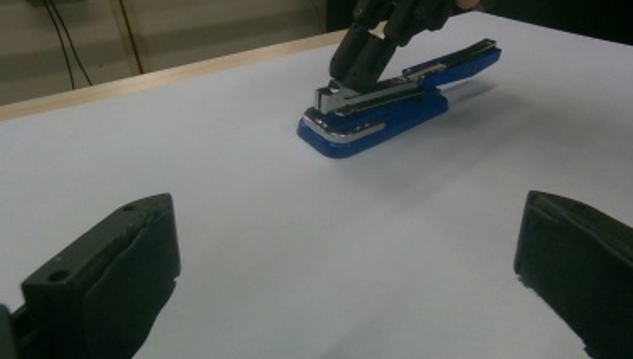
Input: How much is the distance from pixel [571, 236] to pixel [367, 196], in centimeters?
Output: 16
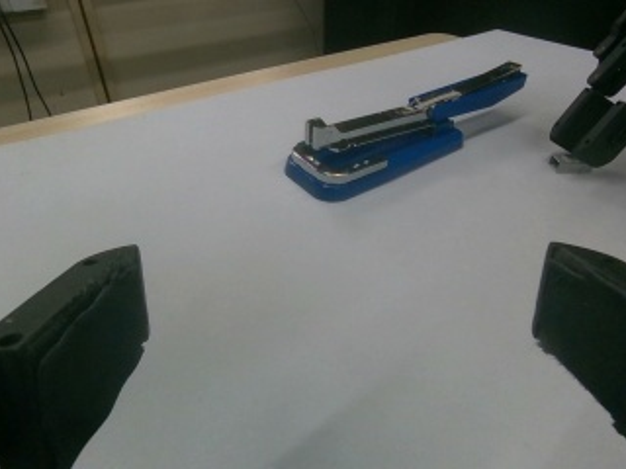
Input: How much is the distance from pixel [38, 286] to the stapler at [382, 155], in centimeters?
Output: 21
